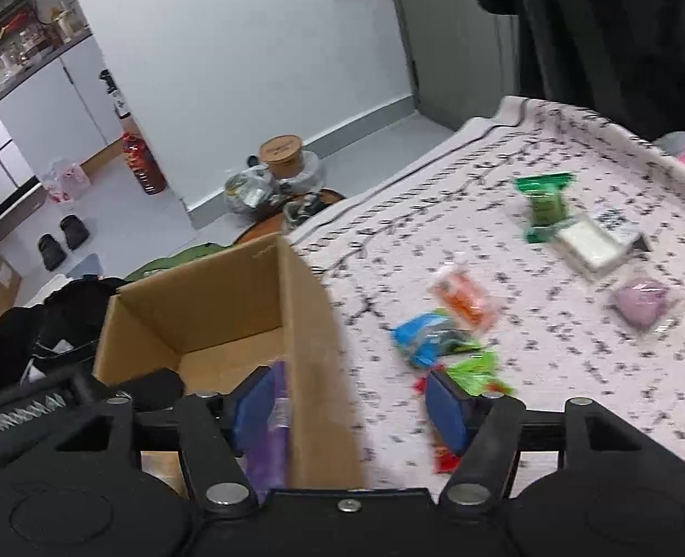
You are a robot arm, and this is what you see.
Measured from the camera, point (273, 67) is 46 inches away.
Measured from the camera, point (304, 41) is 45 inches away.
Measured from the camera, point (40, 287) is 56 inches away.
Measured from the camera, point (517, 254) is 12 inches away.
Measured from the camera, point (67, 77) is 66 inches away.
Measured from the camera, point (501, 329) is 11 inches away.
